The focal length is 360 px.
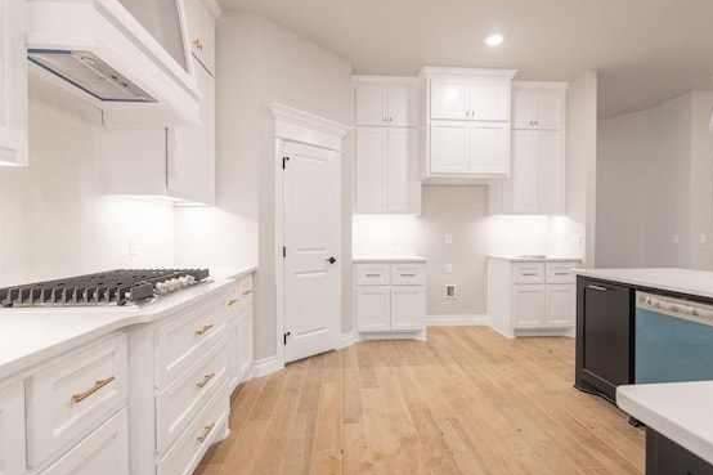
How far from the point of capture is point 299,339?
3380 mm

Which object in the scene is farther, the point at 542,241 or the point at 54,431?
the point at 542,241

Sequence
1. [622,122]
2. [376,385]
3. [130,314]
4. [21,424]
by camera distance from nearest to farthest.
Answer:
[21,424], [130,314], [376,385], [622,122]

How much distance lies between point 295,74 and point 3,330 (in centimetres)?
294

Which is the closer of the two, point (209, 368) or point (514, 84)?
point (209, 368)

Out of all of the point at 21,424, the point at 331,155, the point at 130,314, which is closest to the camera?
the point at 21,424

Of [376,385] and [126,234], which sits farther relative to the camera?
[376,385]

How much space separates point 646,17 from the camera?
3043mm

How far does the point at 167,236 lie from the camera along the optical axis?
2.91m

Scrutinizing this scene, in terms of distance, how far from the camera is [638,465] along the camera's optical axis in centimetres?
180

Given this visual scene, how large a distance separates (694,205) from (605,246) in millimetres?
1265

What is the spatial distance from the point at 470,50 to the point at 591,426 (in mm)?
3433

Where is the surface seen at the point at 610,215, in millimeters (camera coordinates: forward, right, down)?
(5542, 3977, -341)

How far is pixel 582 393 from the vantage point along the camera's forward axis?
2.66m

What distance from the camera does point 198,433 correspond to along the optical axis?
1.71 metres

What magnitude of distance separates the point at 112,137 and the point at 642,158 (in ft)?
21.2

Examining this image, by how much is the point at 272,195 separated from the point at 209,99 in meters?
0.86

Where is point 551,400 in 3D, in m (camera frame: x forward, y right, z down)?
(2.55, 1.40, 1.17)

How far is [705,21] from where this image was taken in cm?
306

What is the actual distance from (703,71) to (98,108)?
578 cm

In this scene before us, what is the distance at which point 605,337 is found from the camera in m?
2.42

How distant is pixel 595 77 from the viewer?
4.03m

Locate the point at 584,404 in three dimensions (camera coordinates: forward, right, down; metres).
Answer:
(2.48, 1.60, 1.17)
